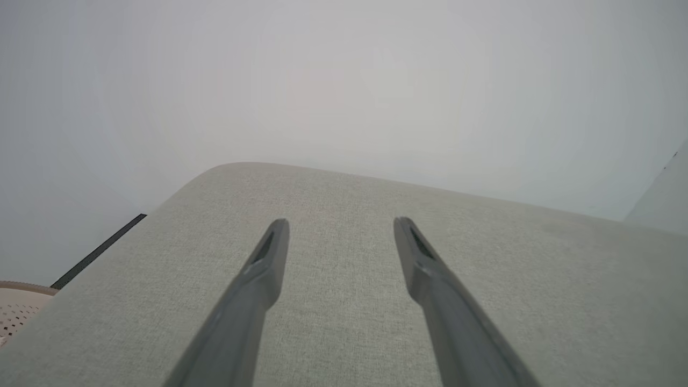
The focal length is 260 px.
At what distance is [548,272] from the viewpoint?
284 millimetres

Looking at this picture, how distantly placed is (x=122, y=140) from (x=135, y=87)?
13.4cm

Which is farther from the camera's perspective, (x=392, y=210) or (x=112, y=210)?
(x=112, y=210)

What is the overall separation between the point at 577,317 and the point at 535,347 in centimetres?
6.3

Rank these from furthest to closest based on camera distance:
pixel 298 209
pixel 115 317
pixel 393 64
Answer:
pixel 393 64
pixel 298 209
pixel 115 317

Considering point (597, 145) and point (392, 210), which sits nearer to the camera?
point (392, 210)

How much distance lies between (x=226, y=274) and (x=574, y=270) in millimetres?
373

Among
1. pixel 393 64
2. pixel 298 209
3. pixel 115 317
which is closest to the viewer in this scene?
pixel 115 317

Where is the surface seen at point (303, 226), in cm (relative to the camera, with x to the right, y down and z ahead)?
(-4.6, 5.1, 31.8)

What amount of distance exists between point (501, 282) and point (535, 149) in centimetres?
40.4

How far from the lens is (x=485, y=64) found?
0.47 metres

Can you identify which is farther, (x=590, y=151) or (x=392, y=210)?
(x=590, y=151)

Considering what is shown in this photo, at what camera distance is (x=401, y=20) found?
0.45 m

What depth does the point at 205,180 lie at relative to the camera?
0.39 metres

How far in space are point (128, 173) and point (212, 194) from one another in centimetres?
42.2

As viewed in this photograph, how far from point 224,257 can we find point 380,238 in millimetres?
170

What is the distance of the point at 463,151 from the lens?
22.00 inches

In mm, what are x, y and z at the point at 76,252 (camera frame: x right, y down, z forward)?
(-698, 181, 666)

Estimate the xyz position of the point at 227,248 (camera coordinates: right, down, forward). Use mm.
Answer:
(-121, 68, 278)

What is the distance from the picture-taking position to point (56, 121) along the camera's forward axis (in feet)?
1.80

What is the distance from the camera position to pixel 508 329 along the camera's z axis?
0.743ft

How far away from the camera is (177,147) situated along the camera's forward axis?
585mm

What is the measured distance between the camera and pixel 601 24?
0.41 m
